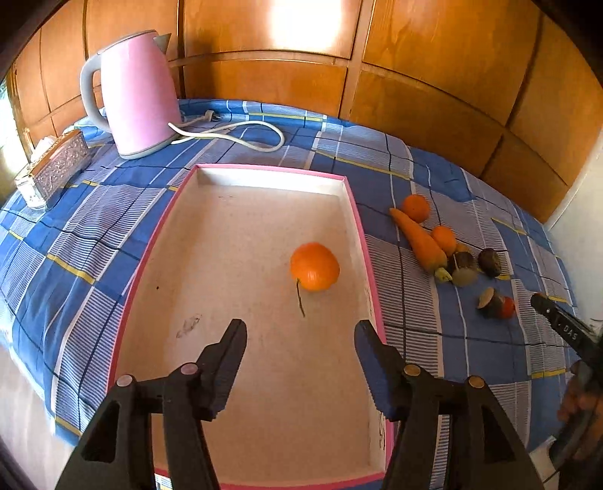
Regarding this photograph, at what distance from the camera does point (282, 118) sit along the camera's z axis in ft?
1.39

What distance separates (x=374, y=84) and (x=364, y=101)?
0.151 ft

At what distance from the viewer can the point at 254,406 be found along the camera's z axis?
13.7 cm

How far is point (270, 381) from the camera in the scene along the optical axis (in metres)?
0.15

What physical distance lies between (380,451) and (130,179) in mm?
442

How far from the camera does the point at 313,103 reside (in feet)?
1.33

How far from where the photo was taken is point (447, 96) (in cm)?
31.5

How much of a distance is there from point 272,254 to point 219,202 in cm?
9.7

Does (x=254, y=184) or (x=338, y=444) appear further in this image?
(x=254, y=184)

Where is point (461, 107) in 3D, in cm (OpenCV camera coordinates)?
(35.1, -33.4, 32.1)

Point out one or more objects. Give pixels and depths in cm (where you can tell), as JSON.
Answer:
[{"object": "white cord", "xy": [271, 149]}, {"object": "pink-rimmed box", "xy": [362, 222]}, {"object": "pink kettle", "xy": [138, 94], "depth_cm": 23.3}, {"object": "embossed metal box", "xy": [62, 166]}, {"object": "stem", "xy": [299, 298], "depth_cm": 19.3}]

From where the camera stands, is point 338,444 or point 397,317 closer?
point 338,444

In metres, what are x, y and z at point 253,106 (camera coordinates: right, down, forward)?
(-0.099, -0.334, 0.409)

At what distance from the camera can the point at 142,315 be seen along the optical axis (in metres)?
0.15

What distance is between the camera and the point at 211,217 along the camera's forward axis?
23.5 centimetres

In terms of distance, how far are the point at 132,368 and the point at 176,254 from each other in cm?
11.4

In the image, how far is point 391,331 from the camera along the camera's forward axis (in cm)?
18.6

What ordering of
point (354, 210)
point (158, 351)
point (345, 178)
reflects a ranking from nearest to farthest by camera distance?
1. point (158, 351)
2. point (354, 210)
3. point (345, 178)
